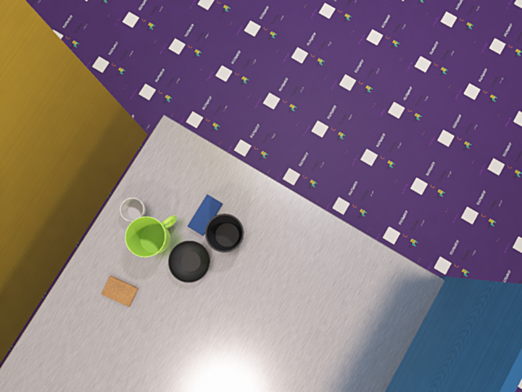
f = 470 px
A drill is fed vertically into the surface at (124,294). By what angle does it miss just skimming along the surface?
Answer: Roughly 90°
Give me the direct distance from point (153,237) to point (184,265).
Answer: Roughly 10.1 cm
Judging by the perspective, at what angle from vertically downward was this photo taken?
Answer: Roughly 7°
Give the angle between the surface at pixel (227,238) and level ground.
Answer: Roughly 0°
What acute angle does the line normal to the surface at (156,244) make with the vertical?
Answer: Roughly 0°
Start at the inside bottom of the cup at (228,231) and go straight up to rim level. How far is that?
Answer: Roughly 8.7 cm
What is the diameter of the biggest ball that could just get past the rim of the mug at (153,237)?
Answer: Roughly 8.7 cm
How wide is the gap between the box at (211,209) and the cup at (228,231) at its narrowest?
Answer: Roughly 1.2 cm
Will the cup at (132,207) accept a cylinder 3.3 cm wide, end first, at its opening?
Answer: Yes
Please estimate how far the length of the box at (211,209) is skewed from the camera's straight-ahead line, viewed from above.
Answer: Roughly 30°
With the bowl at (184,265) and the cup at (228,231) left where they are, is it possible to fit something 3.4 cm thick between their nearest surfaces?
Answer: No
